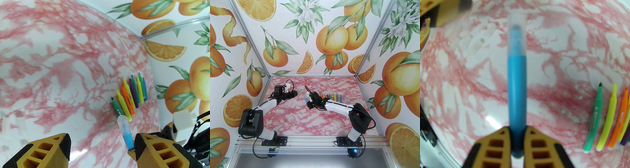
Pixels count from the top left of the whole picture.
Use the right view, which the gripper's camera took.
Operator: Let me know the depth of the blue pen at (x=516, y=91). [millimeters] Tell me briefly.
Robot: The depth is 79mm.
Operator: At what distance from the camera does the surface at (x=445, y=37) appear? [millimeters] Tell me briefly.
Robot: That's 275mm.
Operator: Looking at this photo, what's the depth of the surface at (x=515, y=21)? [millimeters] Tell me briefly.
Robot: 77mm.
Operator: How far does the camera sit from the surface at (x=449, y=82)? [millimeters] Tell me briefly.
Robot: It's 234mm away.
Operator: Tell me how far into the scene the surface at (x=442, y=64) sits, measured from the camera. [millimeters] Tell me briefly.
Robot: About 254mm from the camera.
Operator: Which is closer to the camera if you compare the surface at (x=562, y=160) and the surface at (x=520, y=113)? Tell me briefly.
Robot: The surface at (x=562, y=160) is closest.
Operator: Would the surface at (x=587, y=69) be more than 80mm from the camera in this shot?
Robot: yes
